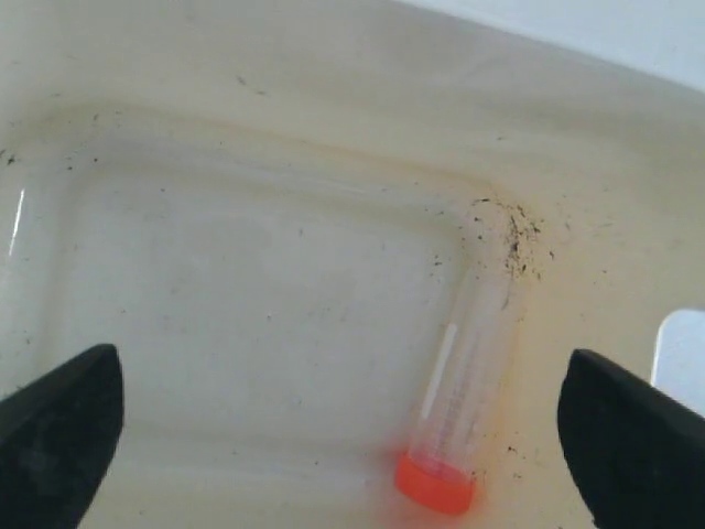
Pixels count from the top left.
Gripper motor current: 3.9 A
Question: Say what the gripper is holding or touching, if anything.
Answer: The gripper's fingers are open and don't appear to be holding anything.

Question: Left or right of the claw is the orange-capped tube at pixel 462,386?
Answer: Should be right.

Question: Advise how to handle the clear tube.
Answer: Grip it gently across its sides, without squeezing hard, in case it cracks.

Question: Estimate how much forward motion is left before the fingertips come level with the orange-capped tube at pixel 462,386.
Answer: Around 11.3 cm forward.

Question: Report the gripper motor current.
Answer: 3.9 A

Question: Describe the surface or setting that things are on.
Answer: A pale, shiny tray or basin with dark specks

